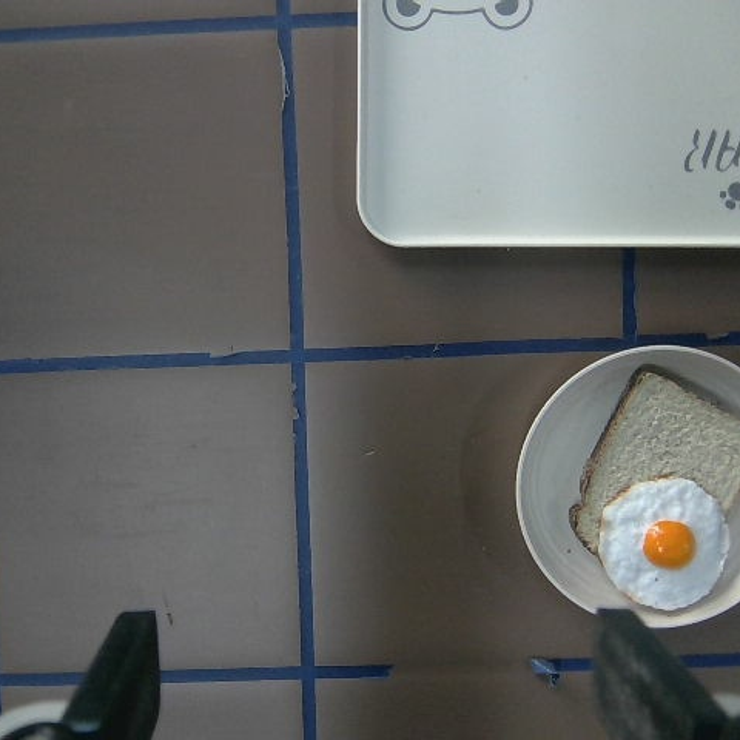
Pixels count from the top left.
how far away is the plate at <561, 438> from the camera in this shot
(in millimeters)
513mm.
gripper to the plate at <561, 438>: go left or go right?
Right.
Estimate how much forward motion is left before the fingertips draw level with the fried egg at <665, 528>. (in millimeters)
321mm.
